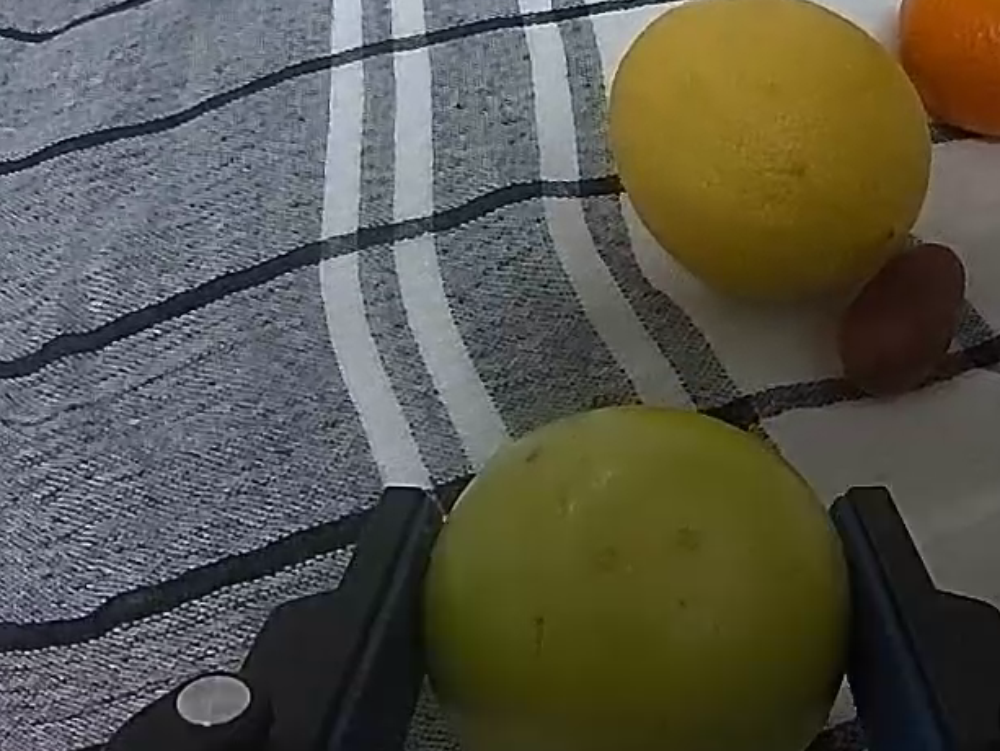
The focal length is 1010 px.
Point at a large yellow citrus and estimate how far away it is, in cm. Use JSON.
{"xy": [767, 129], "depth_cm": 15.8}
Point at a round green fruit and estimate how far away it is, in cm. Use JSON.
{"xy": [630, 586], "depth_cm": 8.7}
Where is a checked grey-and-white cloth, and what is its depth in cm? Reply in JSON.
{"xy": [268, 226], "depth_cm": 20.6}
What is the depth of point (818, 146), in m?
0.16
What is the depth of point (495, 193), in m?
0.21
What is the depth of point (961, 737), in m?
0.07
